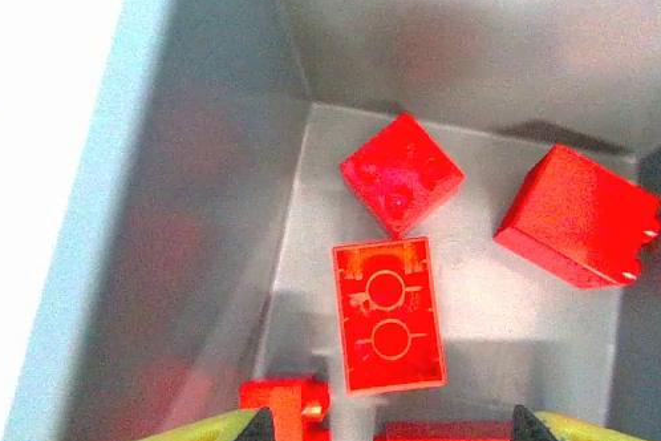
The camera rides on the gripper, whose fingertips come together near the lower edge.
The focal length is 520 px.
1. gripper has to go right for the grey bin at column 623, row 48? Yes or no?
yes
2. What is the forward (approach-axis) distance from the jaw tips to the grey bin, in cm? Use a full sentence.
The forward distance from the fingertips along the tool axis to the grey bin is 7.4cm.
